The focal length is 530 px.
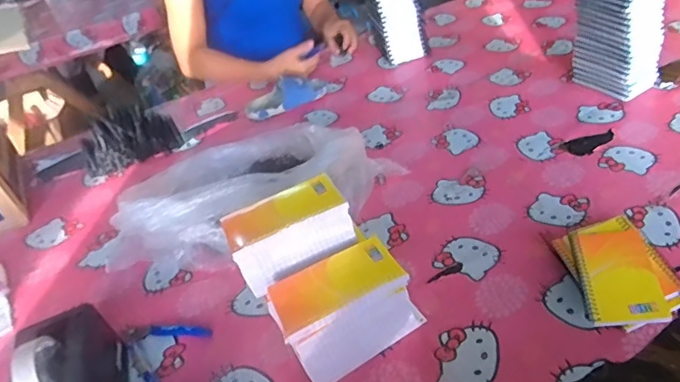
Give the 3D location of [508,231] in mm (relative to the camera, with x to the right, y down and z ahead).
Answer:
(237, 57, 711)

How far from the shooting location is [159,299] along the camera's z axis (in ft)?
2.620

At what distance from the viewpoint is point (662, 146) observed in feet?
2.539

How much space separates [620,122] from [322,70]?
70.8cm

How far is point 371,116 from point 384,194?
0.273m

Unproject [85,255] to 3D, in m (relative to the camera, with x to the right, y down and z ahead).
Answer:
(-0.380, 0.099, 0.925)

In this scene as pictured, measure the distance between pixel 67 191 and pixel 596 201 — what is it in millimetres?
947

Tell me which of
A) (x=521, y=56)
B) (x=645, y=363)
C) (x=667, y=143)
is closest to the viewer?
(x=645, y=363)

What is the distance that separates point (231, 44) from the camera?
1.462 meters

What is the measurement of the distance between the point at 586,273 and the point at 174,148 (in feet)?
2.750

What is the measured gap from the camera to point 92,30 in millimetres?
2135

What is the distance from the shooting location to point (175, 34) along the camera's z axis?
1.386 m

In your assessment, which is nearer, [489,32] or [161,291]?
[161,291]

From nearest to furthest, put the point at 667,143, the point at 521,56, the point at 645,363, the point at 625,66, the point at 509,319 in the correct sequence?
the point at 645,363, the point at 509,319, the point at 667,143, the point at 625,66, the point at 521,56

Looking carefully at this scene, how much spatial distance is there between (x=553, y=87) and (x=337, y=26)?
60.6cm

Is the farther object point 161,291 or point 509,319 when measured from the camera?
point 161,291

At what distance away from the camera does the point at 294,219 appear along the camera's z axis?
0.612 metres

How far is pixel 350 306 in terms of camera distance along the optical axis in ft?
1.831

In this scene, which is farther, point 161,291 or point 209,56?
point 209,56

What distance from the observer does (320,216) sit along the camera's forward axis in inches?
24.00

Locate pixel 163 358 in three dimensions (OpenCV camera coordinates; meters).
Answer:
(-0.204, 0.203, 0.708)

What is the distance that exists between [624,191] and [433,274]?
318 millimetres

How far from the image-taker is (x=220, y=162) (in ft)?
3.222
